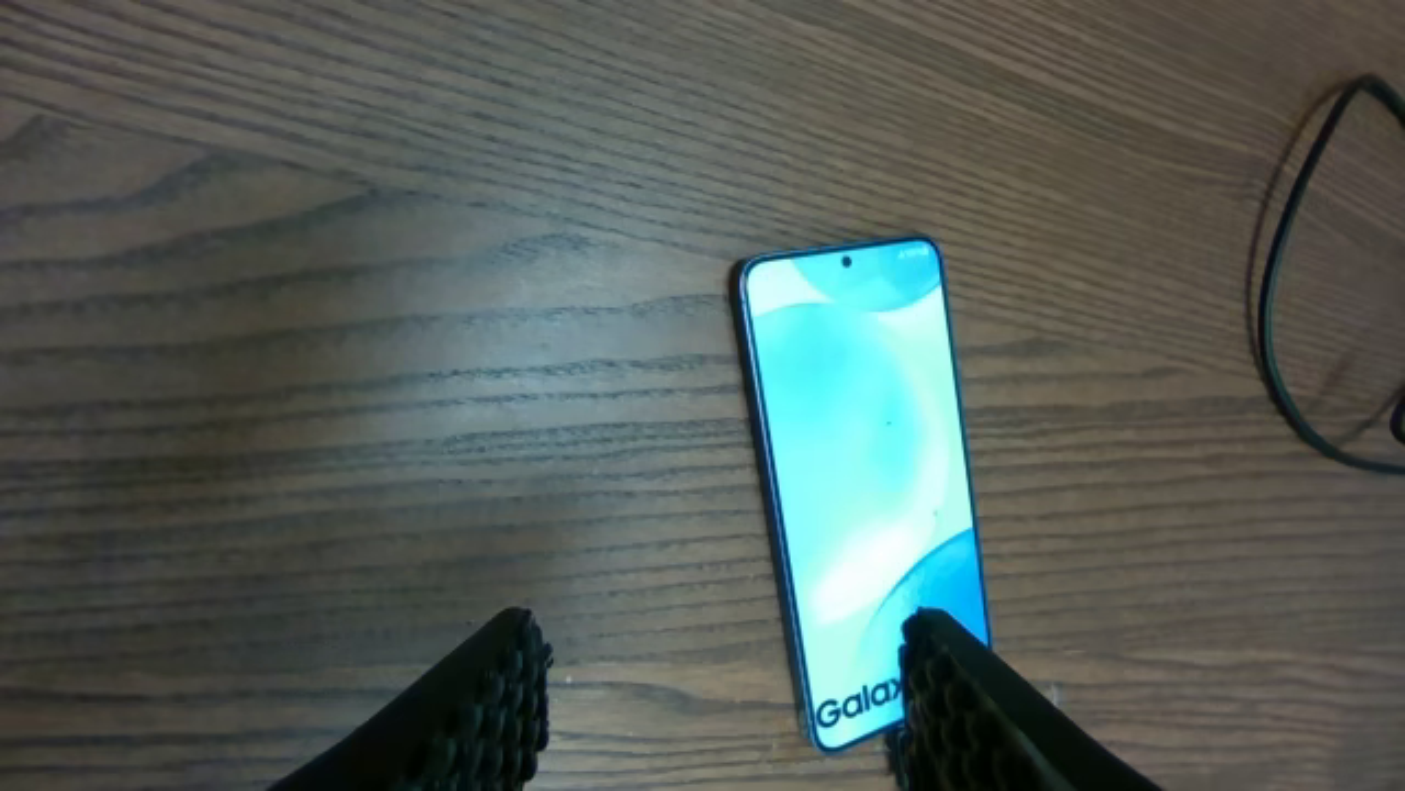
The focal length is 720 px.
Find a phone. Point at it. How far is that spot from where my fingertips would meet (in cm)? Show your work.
Where the fingertips would meet: at (696, 649), depth ≈ 9.5 cm
Phone: at (846, 343), depth ≈ 22.5 cm
Ahead = object depth - fingertip depth = 22.5 - 9.5 = 13.0 cm
Right of the fingertips ≈ 4.6 cm
Down from the fingertips ≈ -5.0 cm
Straight-line distance = sqrt(ahead^2 + right^2 + down^2) = sqrt(13.0^2 + 4.6^2 + (-5.0)^2) = 14.7 cm
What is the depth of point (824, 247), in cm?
22.3
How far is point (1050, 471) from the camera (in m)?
0.27
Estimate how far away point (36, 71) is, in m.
0.15
